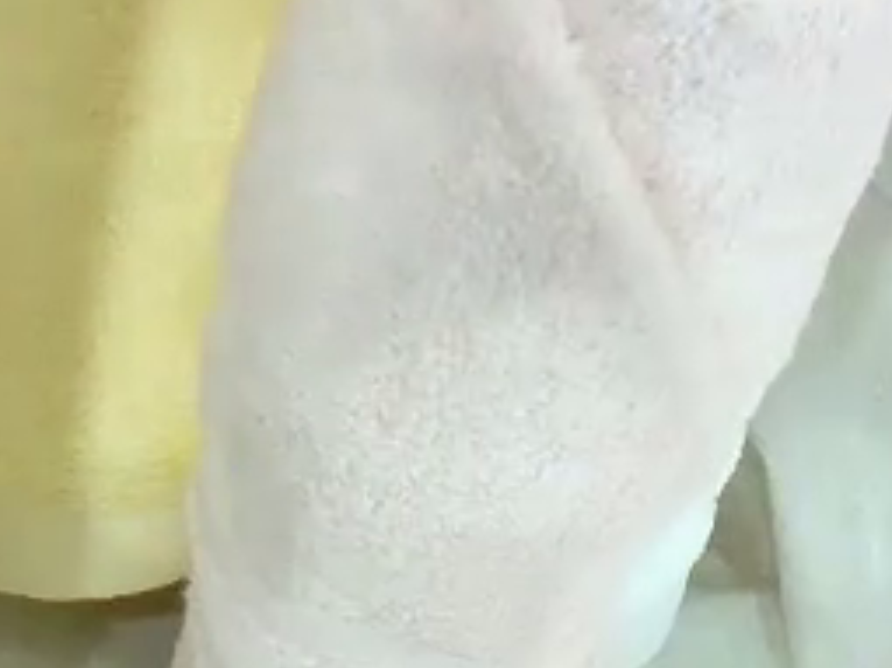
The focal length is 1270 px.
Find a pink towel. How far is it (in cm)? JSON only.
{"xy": [554, 215], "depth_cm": 13.1}
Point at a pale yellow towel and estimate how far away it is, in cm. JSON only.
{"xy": [134, 5], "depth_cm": 15.5}
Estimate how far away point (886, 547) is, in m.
0.28
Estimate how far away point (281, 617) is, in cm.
16.2
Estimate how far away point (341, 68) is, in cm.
12.8
